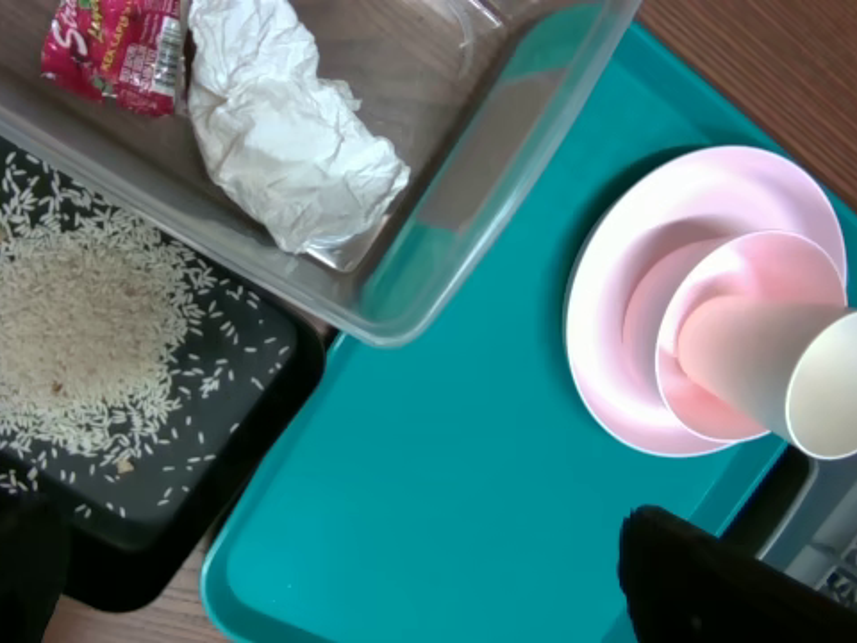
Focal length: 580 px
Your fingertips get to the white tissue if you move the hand 2.1 cm left, 2.3 cm up and 18.9 cm forward.
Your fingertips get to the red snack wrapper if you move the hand 10.4 cm left, 7.0 cm up and 21.4 cm forward.
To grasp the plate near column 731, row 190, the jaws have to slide right.
